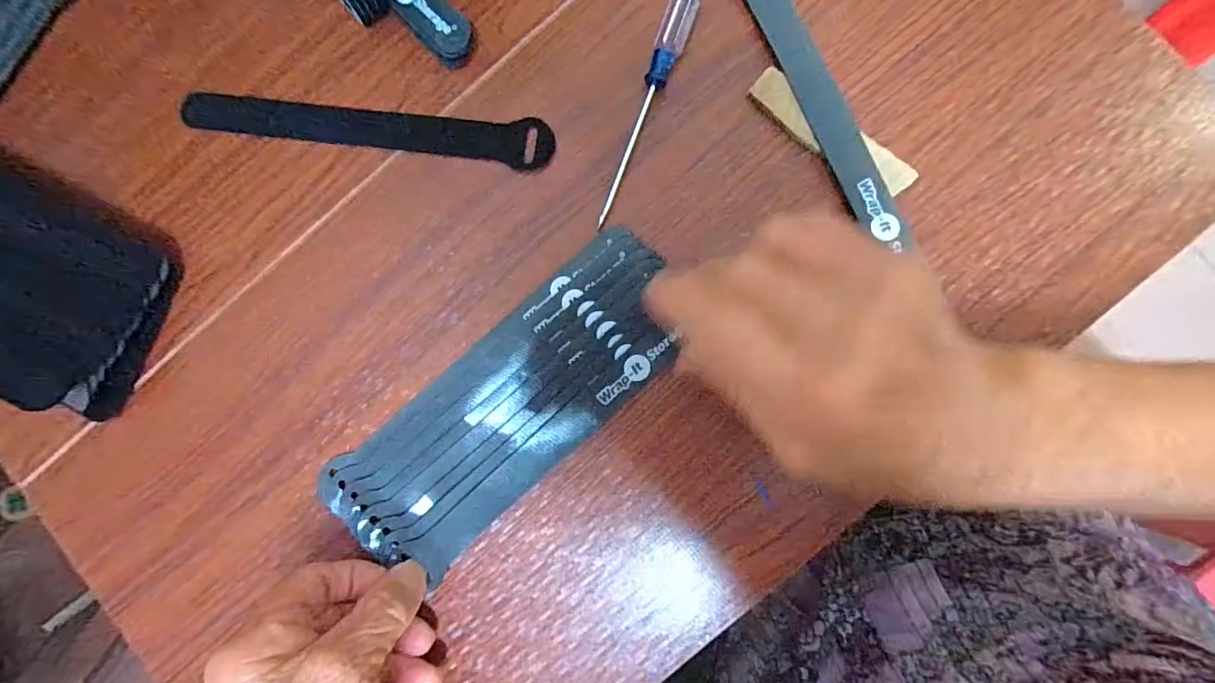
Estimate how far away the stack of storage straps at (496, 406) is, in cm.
25.2
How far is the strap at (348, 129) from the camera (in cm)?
26.7
